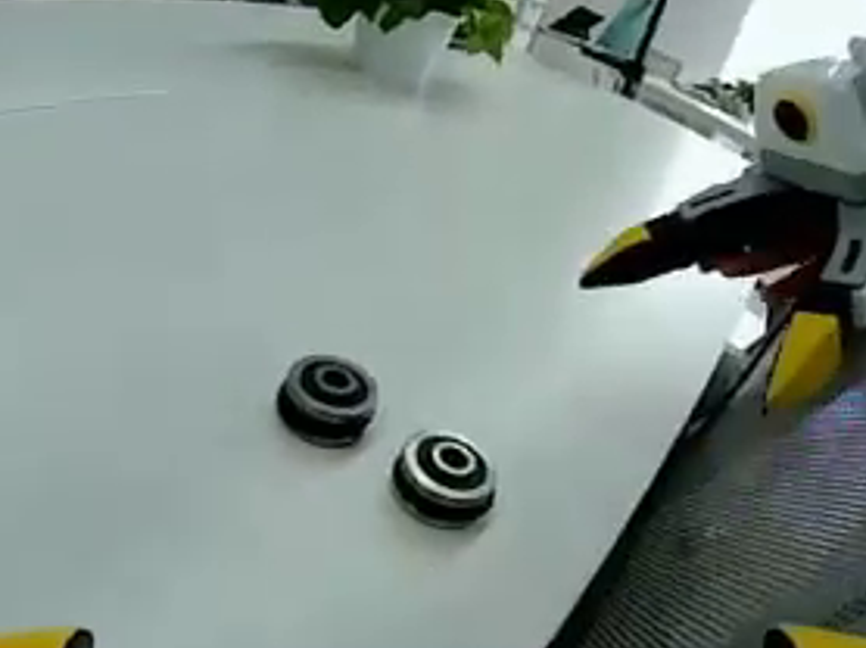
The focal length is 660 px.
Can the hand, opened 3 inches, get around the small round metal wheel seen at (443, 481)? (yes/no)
Yes.
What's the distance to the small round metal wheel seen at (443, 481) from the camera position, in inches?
10.5
